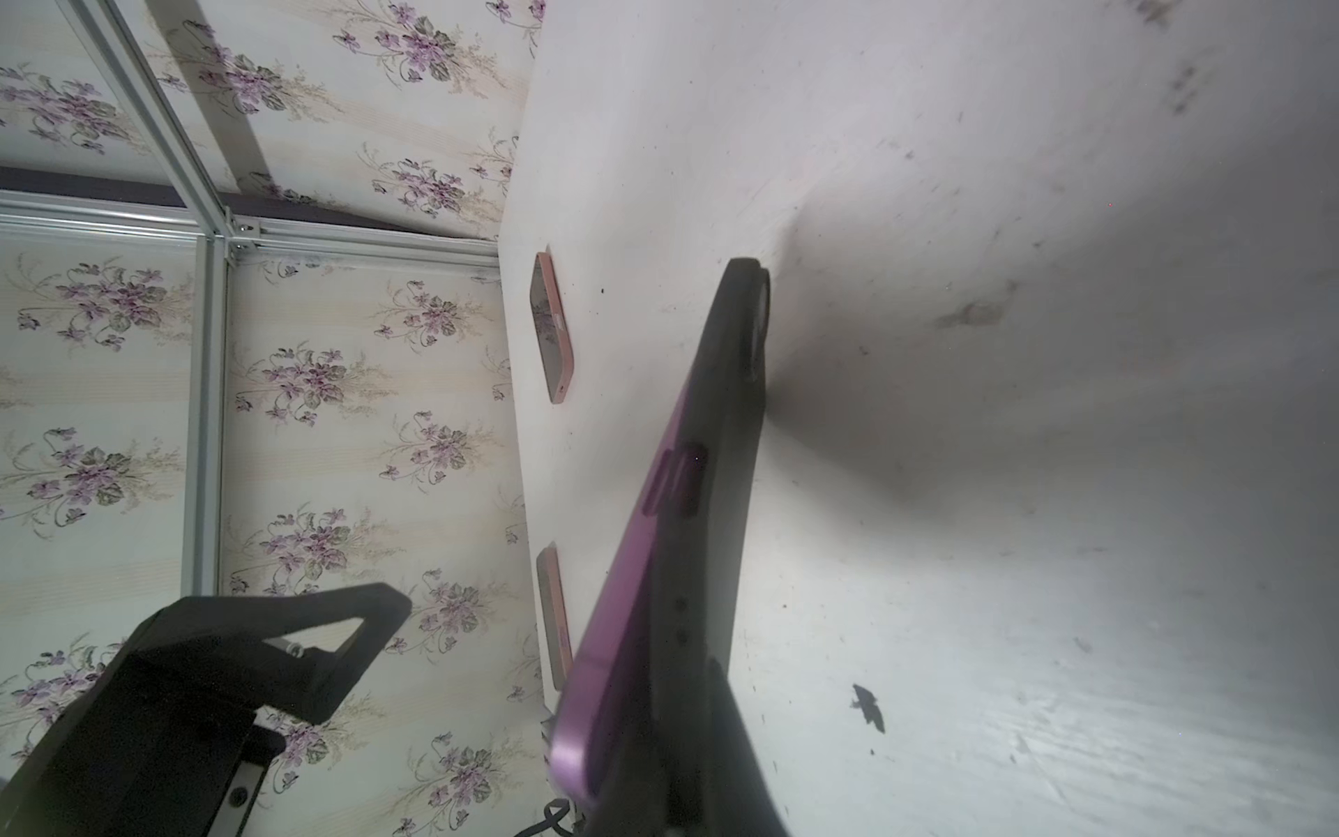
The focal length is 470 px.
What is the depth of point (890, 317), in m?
0.148
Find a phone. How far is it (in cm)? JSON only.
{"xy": [546, 306], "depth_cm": 49.9}
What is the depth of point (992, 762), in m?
0.129
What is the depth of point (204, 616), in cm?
15.7
